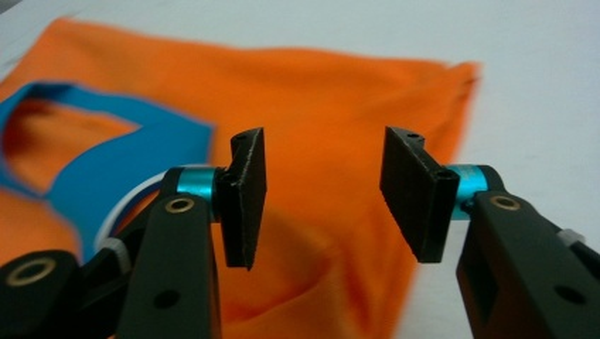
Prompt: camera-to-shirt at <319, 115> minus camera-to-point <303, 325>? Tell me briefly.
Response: The shirt at <319, 115> is 68 mm farther back.

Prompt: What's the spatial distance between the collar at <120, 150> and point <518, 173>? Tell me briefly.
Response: 243 mm or so.

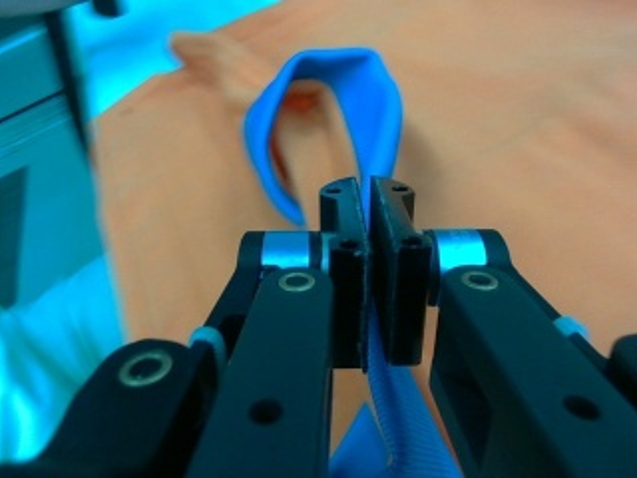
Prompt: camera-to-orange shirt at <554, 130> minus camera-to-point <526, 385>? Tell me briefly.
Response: The orange shirt at <554, 130> is 135 mm farther back.

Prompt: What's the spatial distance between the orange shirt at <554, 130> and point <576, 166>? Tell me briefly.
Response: 22 mm or so.

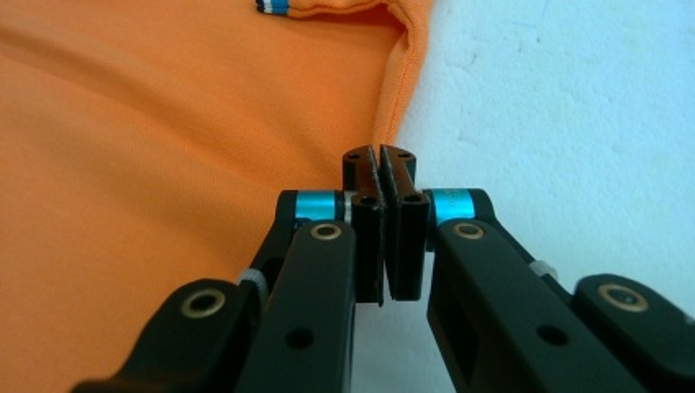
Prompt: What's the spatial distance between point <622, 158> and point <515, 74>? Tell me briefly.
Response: 51 mm or so.

